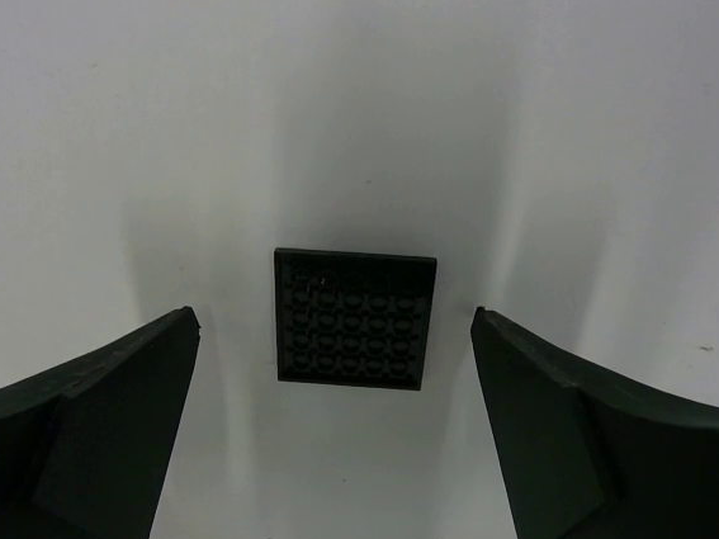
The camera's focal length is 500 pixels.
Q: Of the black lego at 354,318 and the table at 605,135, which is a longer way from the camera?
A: the black lego
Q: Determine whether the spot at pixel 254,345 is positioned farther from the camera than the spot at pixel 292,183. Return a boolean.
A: true
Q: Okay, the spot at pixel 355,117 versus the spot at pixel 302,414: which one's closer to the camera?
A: the spot at pixel 355,117
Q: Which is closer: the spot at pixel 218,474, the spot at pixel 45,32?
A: the spot at pixel 45,32
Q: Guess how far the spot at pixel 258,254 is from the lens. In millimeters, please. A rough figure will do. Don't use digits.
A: one hundred forty-nine millimetres
